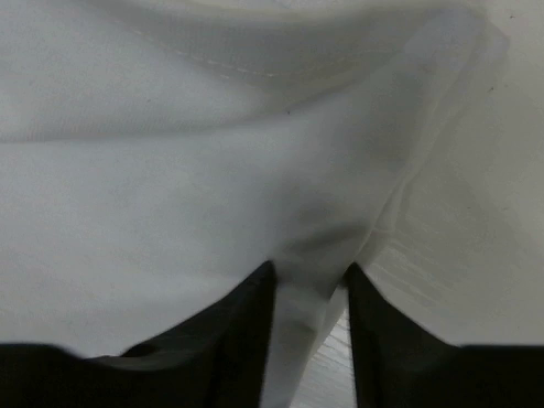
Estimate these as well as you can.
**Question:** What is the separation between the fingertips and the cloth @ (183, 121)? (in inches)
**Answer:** 2.5 inches

